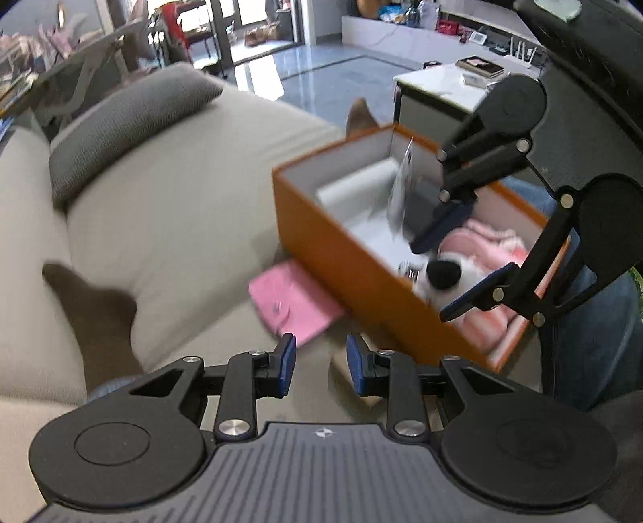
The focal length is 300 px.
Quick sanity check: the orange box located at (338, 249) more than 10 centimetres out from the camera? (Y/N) Y.
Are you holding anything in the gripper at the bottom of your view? No, the jaws of that gripper are open and there is nothing between them.
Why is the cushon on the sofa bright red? It isn't red; the cushion is grey.
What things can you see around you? I can see a beige sofa with a grey cushion, an open orange box with various items inside, a pink pouch-like item, and another black gripper.
